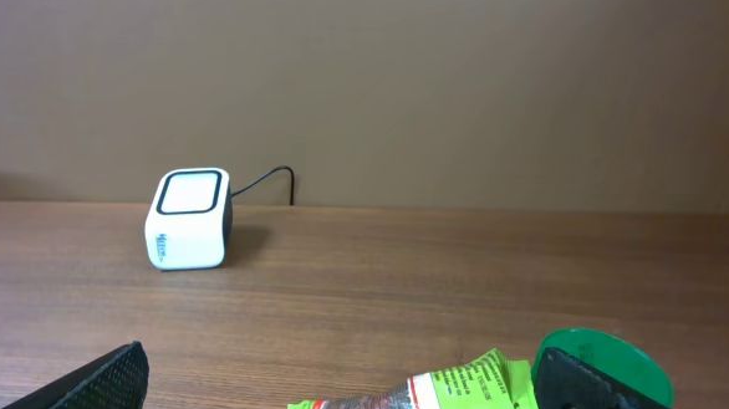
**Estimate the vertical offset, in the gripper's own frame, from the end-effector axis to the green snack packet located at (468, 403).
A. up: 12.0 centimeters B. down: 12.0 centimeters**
B. down: 12.0 centimeters

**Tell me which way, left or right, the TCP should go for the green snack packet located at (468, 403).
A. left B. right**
B. right

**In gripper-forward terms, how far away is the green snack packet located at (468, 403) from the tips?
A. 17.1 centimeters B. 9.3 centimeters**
B. 9.3 centimeters

